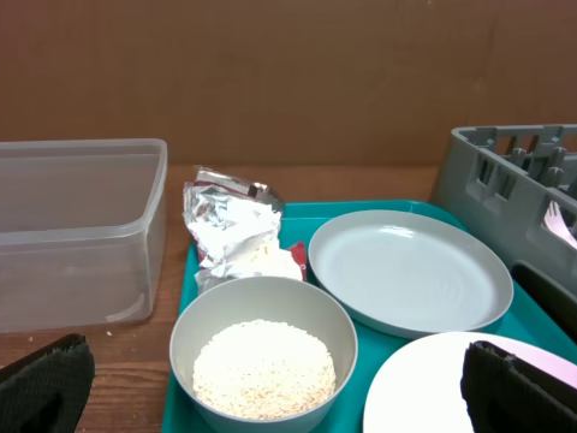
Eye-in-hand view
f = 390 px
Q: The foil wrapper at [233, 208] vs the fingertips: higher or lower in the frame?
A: Higher.
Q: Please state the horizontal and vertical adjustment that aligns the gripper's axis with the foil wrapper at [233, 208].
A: Left: 4.6 centimeters, down: 9.0 centimeters.
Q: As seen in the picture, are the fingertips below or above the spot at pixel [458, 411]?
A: Above.
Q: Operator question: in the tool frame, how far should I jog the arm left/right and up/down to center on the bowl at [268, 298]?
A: Left: 0.8 centimeters, down: 11.7 centimeters.
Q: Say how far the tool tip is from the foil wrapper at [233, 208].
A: About 29.9 centimeters.
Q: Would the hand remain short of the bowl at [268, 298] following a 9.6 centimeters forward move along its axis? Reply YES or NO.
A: YES
